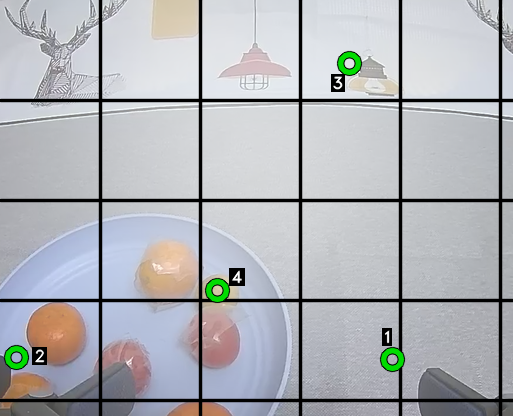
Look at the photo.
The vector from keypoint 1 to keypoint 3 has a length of 37.2 cm.
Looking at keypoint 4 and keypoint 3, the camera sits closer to keypoint 4.
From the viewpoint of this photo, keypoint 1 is 24.1 cm away.
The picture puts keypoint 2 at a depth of 24.1 cm.
